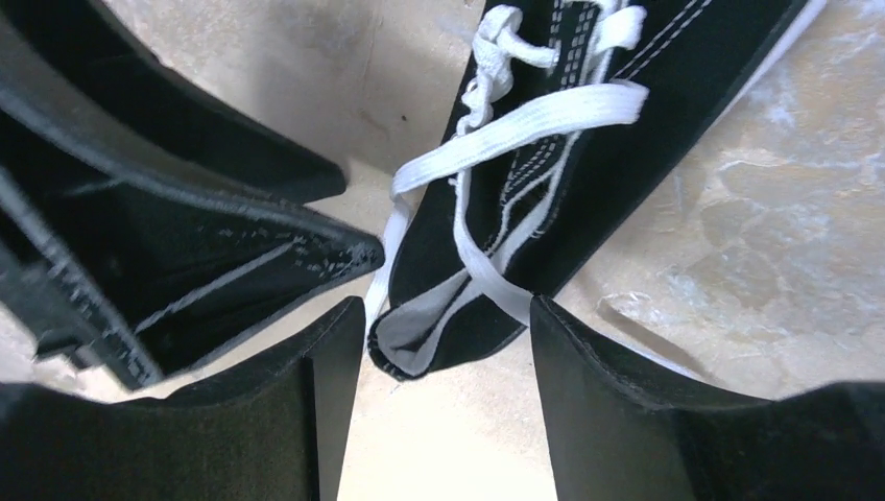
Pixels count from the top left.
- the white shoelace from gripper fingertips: 0.075 meters
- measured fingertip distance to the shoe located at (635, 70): 0.088 meters
